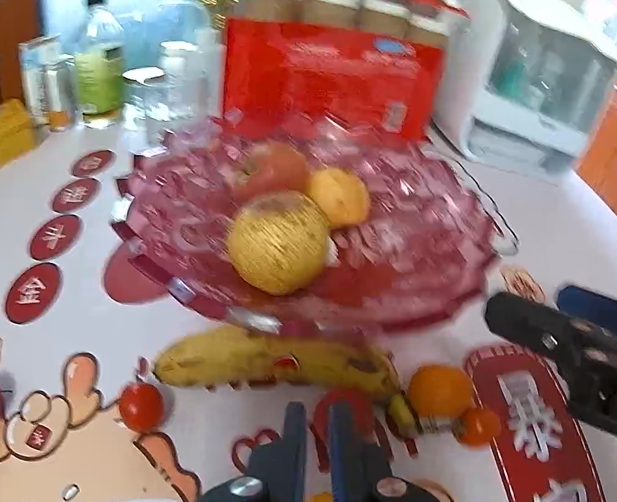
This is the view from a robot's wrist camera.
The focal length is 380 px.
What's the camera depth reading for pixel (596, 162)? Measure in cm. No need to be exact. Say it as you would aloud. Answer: One hundred fifty-nine centimetres.
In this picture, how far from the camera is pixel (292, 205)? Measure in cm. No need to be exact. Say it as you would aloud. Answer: Twenty-four centimetres.
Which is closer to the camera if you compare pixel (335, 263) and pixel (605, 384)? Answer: Pixel (605, 384).
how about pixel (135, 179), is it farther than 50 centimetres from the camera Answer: No.
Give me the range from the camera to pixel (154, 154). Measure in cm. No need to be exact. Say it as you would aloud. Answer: Twenty-eight centimetres.
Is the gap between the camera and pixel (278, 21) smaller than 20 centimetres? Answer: No.
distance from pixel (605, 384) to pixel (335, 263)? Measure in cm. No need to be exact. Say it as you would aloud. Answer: Twenty-four centimetres.
